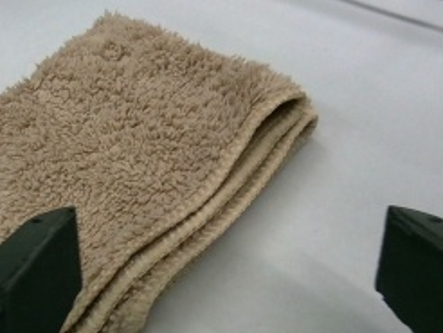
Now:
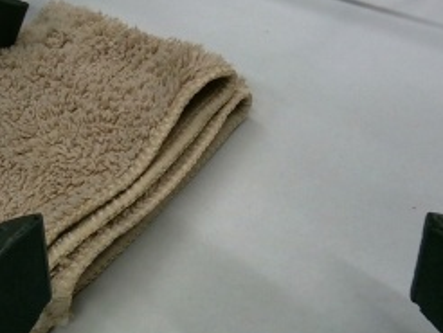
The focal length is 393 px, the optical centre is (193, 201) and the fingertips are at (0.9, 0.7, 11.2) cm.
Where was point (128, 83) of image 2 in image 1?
[192, 100]
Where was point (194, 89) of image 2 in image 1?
[266, 112]
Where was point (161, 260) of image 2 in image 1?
[228, 283]
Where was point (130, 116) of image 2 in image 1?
[196, 134]
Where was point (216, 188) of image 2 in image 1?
[282, 210]
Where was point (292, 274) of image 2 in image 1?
[356, 299]
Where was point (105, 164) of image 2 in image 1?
[172, 184]
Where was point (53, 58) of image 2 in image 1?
[112, 71]
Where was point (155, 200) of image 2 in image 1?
[226, 223]
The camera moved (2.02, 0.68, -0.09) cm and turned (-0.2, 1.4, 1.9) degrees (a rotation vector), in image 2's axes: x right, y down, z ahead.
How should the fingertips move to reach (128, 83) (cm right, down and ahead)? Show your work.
In image 1: (192, 100)
Lens distortion: small
Corrected for the turn = (192, 100) rotated by (0.2, -1.4, -1.9) degrees = (179, 99)
Disparity in x = 179 - 128 = 51 px
Pixels from centre = 179 - 193 = -14 px
Depth = (focal length * move right - pixels from centre * move ahead) / disparity = (393 * 2.02 - (-14) * (-0.09)) / 51 = (793.86 - 1.26) / 51 = 792.6 / 51 = 15.5 cm
Right of the camera = (x - centre x) * depth / focal length = (128 - 193) * 15.5 / 393 = -2.6 cm
Down from the camera = (y - centre y) * depth / focal length = (83 - 201) * 15.5 / 393 = -4.7 cm
Offset = (right, down, depth) - fingertips = (-2.6, -4.7, 15.5) - (0.9, 0.7, 11.2) = (-3.5, -5.4, 4.3) cm
Is that point where the fingertips would close? no
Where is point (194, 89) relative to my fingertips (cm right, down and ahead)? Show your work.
In image 1: (266, 112)
Lens distortion: small
Corrected for the turn = (266, 112) rotated by (0.2, -1.4, -1.9) degrees = (253, 109)
Disparity in x = 253 - 194 = 59 px
Pixels from centre = 253 - 193 = 60 px
Depth = (focal length * move right - pixels from centre * move ahead) / disparity = (393 * 2.02 - 60 * (-0.09)) / 59 = (793.86 - (-5.4)) / 59 = 799.26 / 59 = 13.5 cm
Right of the camera = (x - centre x) * depth / focal length = (194 - 193) * 13.5 / 393 = 0.0 cm
Down from the camera = (y - centre y) * depth / focal length = (89 - 201) * 13.5 / 393 = -3.8 cm
Offset = (right, down, depth) - fingertips = (0.0, -3.8, 13.5) - (0.9, 0.7, 11.2) = (-0.9, -4.5, 2.3) cm
Is that point where the fingertips would close? no
